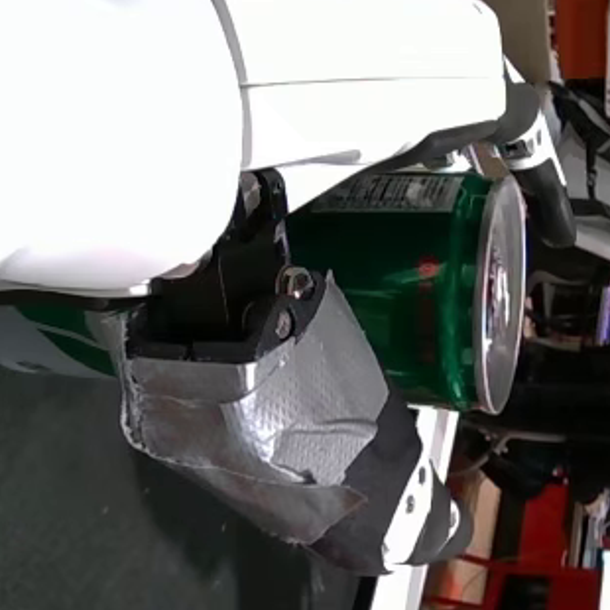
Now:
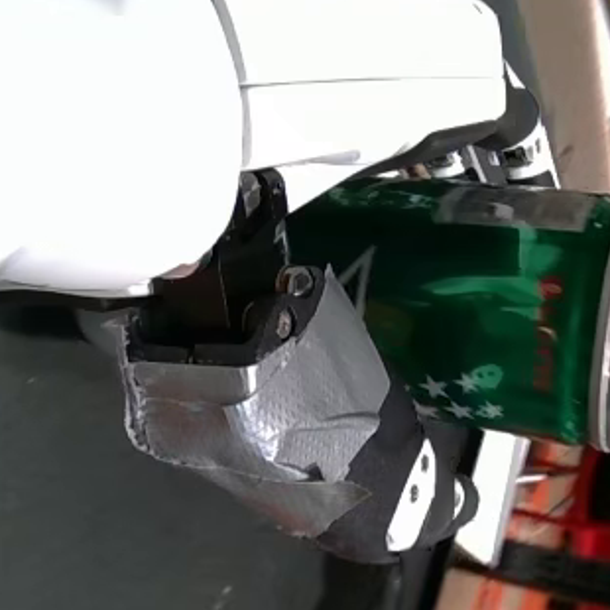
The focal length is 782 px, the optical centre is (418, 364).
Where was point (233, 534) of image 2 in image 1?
out of view
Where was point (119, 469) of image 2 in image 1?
out of view
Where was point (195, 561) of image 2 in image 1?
out of view
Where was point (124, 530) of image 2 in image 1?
out of view
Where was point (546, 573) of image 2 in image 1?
out of view
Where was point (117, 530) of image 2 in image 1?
out of view
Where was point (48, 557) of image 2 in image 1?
out of view
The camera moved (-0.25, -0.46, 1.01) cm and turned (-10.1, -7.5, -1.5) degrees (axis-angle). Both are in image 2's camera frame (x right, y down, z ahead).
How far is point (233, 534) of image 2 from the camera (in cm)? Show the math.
Match in image 1: out of view, so can't triangulate
Estimated depth ≈ 27.0 cm
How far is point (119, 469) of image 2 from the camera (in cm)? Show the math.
Match in image 1: out of view, so can't triangulate
Estimated depth ≈ 21.2 cm
